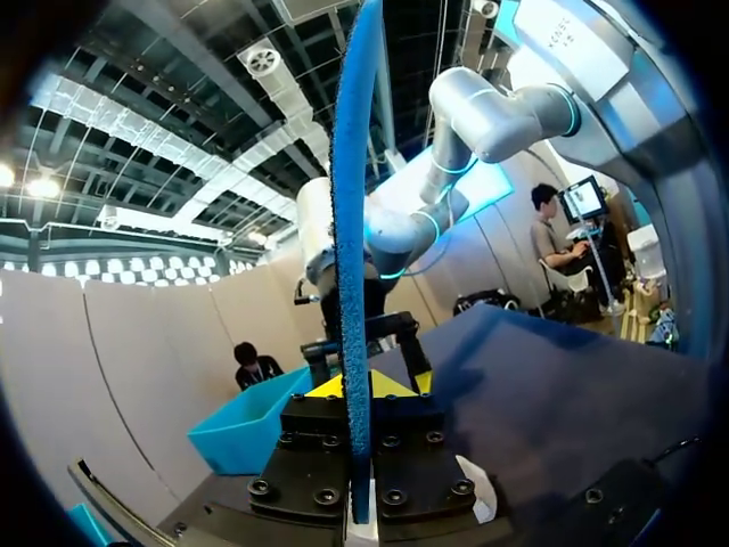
distance camera to the insole at (x=355, y=227) (centimeters): 6
depth margin pixel (x=403, y=292) over pixel (x=273, y=441) (centimeters): 194
pixel (x=535, y=310) depth from viewpoint (centimeters): 181
farther of pixel (x=188, y=422) and pixel (x=210, y=139): pixel (x=210, y=139)
depth reading for pixel (x=189, y=310) (centimeters): 185
pixel (x=214, y=209) camera depth (centimeters): 560
distance from the insole at (x=355, y=227) to pixel (x=210, y=139) (centimeters): 561
